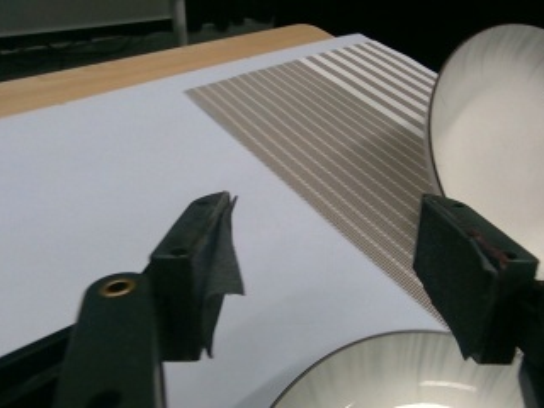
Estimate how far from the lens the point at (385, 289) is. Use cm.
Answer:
~22.8 centimeters
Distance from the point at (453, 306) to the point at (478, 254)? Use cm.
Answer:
~1.6 centimeters
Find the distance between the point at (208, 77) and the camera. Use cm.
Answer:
~38.7 centimeters
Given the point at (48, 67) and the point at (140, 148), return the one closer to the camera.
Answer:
the point at (140, 148)
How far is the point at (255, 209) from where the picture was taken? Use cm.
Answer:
~26.5 centimeters
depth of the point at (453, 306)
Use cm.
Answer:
~8.2 centimeters
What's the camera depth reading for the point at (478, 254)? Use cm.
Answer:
~7.3 centimeters
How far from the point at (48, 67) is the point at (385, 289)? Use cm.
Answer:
~181.7 centimeters
